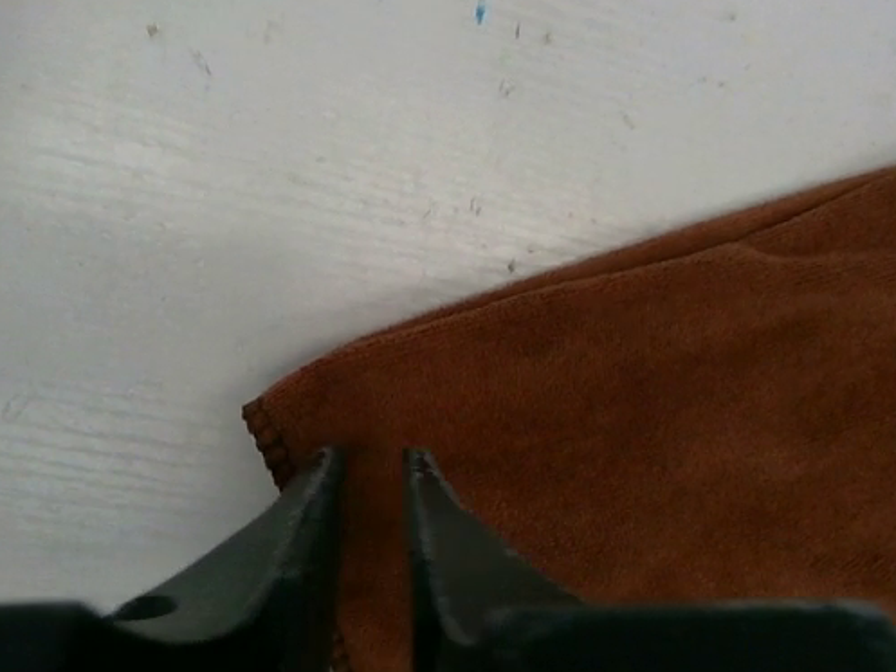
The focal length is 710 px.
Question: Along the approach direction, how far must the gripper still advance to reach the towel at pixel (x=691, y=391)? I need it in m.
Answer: 0.031 m

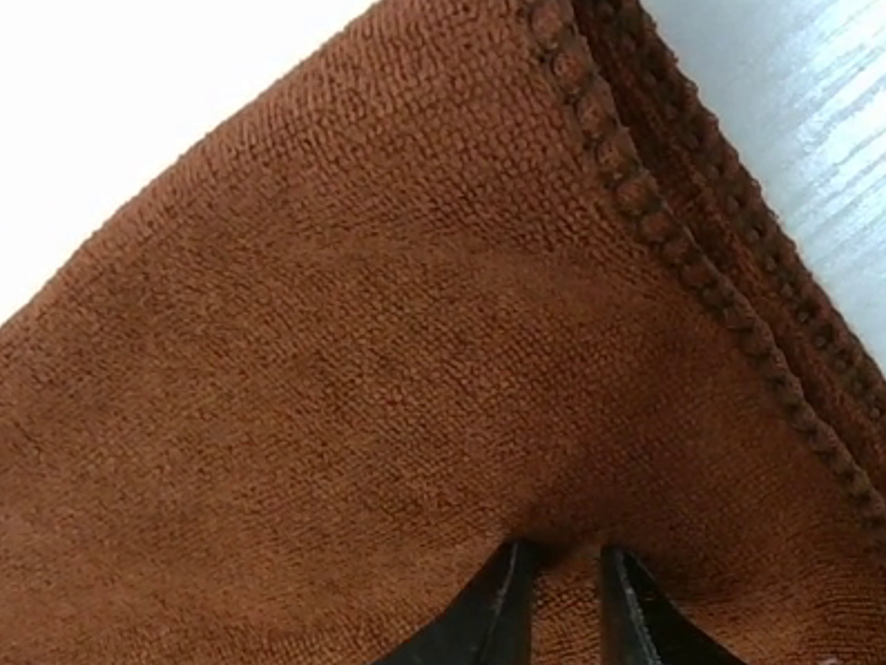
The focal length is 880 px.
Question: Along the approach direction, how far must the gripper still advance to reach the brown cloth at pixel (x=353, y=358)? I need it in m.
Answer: 0.012 m

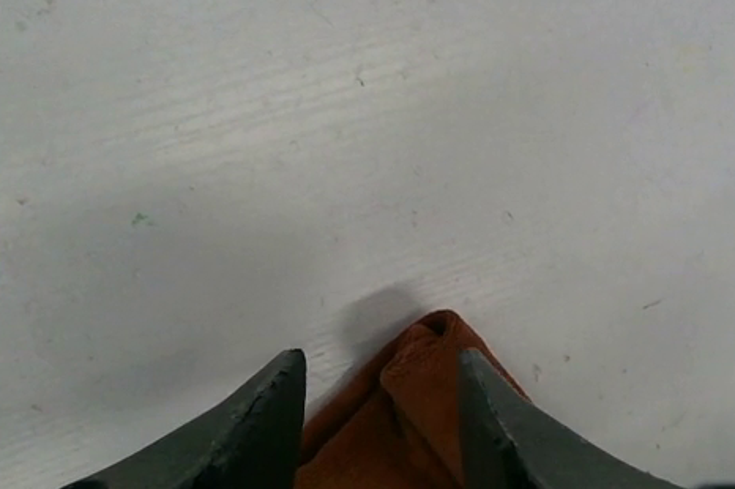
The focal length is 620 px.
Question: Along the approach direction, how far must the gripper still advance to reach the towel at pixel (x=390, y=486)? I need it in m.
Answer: 0.006 m

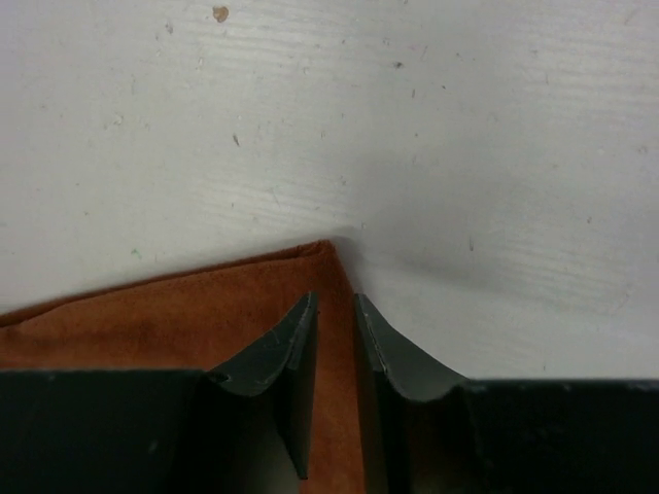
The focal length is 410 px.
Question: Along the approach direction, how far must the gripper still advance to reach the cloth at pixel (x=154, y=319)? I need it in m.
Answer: 0.029 m

